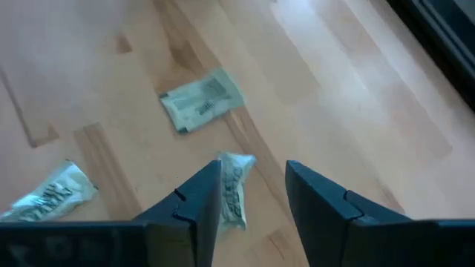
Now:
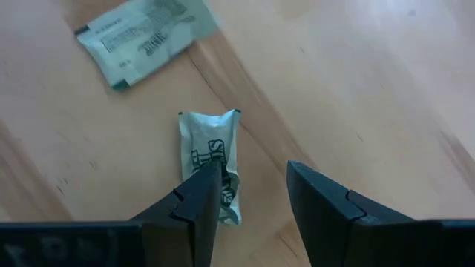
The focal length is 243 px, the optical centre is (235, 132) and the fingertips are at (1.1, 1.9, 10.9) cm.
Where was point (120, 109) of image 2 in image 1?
[181, 146]
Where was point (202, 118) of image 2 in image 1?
[231, 155]
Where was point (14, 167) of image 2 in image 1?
[112, 174]
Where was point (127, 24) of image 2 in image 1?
[190, 95]
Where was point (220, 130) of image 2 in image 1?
[241, 165]
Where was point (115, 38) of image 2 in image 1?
[182, 103]
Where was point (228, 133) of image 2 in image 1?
[245, 166]
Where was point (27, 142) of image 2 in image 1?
[122, 159]
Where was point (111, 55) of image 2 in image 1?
[179, 112]
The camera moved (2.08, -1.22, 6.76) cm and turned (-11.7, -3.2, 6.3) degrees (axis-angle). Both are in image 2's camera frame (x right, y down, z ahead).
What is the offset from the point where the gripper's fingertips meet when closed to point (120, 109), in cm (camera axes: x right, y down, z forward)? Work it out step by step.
In image 1: (181, 146)
Lens distortion: small
Without the rotation = (181, 146) rotated by (11.7, 3.2, -6.3) degrees = (194, 101)
Parallax in x = 194 - 120 = 74 px
Pixels from centre = 194 - 235 = -41 px
Depth = (focal length * move right - pixels from centre * move ahead) / parallax = (243 * 2.08 - (-41) * 6.76) / 74 = (505.44 - (-277.16)) / 74 = 782.6 / 74 = 10.6 cm
Right of the camera = (x - centre x) * depth / focal length = (120 - 235) * 10.6 / 243 = -5.0 cm
Down from the camera = (y - centre y) * depth / focal length = (109 - 132) * 10.6 / 243 = -1.0 cm
Offset = (right, down, depth) - fingertips = (-5.0, -1.0, 10.6) - (1.1, 1.9, 10.9) = (-6.1, -2.9, -0.3) cm
If I closed now, would that point be between the fingertips? no
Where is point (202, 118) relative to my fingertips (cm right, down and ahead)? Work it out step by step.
In image 1: (231, 155)
Lens distortion: small
Without the rotation = (231, 155) rotated by (11.7, 3.2, -6.3) degrees = (244, 105)
Parallax in x = 244 - 202 = 42 px
Pixels from centre = 244 - 235 = 9 px
Depth = (focal length * move right - pixels from centre * move ahead) / parallax = (243 * 2.08 - 9 * 6.76) / 42 = (505.44 - 60.84) / 42 = 444.6 / 42 = 10.6 cm
Right of the camera = (x - centre x) * depth / focal length = (202 - 235) * 10.6 / 243 = -1.4 cm
Down from the camera = (y - centre y) * depth / focal length = (118 - 132) * 10.6 / 243 = -0.6 cm
Offset = (right, down, depth) - fingertips = (-1.4, -0.6, 10.6) - (1.1, 1.9, 10.9) = (-2.5, -2.5, -0.3) cm
If I closed now, would that point be between the fingertips? no
